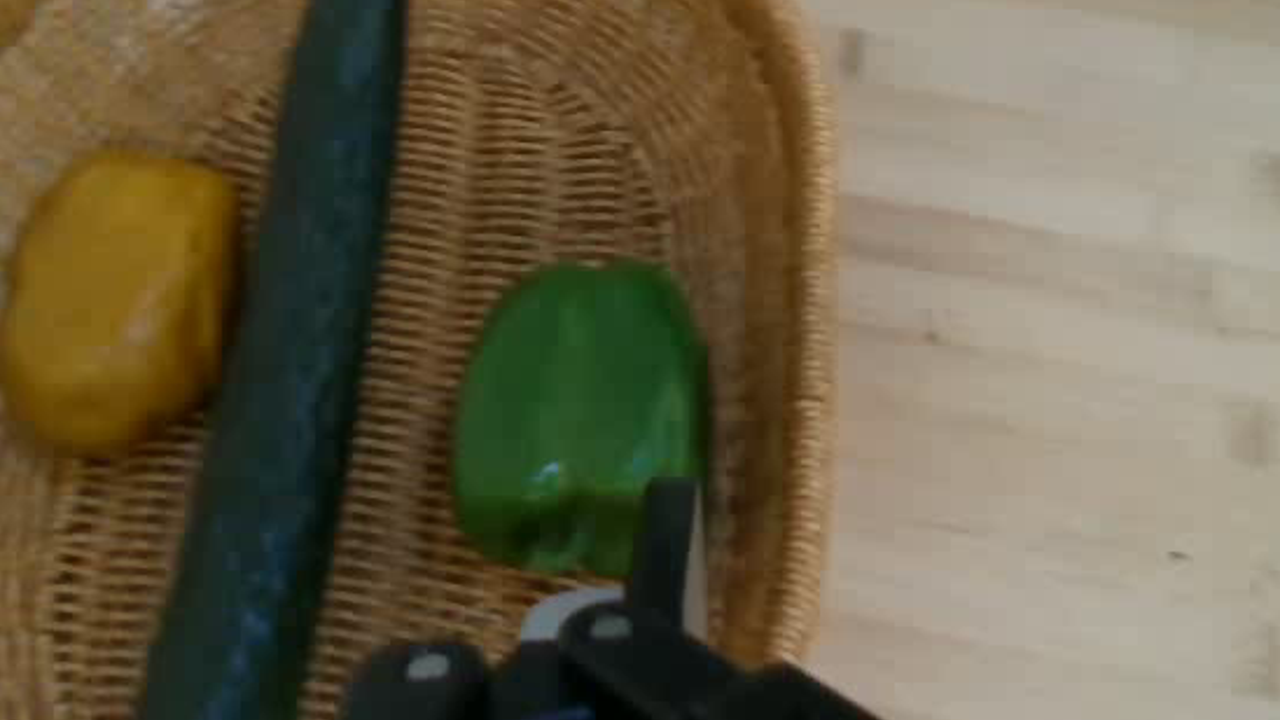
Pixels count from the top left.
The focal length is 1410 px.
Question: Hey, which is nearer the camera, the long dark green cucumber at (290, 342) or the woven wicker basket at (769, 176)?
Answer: long dark green cucumber

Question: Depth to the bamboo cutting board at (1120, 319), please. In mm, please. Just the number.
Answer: 479

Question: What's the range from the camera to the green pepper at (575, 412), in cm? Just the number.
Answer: 35.9

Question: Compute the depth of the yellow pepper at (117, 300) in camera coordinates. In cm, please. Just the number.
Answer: 37.5

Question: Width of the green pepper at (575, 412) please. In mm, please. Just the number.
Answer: 67

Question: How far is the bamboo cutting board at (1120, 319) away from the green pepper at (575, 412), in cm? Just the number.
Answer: 20.9

